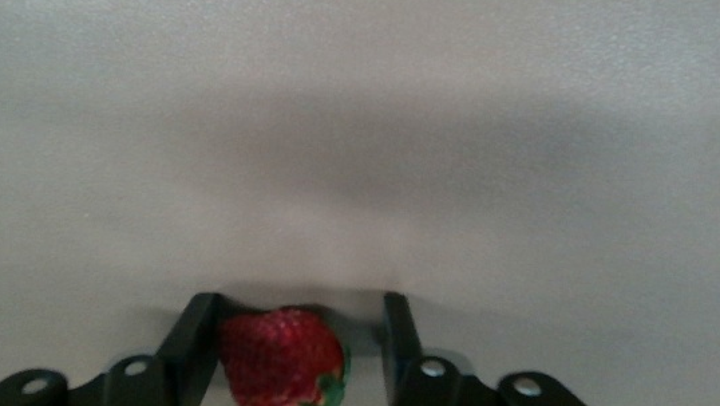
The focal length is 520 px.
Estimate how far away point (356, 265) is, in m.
0.152
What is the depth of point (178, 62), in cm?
14.2
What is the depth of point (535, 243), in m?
0.152
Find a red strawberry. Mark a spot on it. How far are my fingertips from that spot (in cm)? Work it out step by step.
Where the fingertips would meet: pixel (303, 322), depth ≈ 16.4 cm
Red strawberry: pixel (285, 359), depth ≈ 13.6 cm
Ahead = object depth − fingertip depth = 13.6 − 16.4 = -2.8 cm
Right of the fingertips ≈ -0.3 cm
Down from the fingertips ≈ 0.0 cm
Straight-line distance = √(ahead² + right² + down²) = √((-2.8)² + (-0.3)² + 0.0²) = 2.8 cm
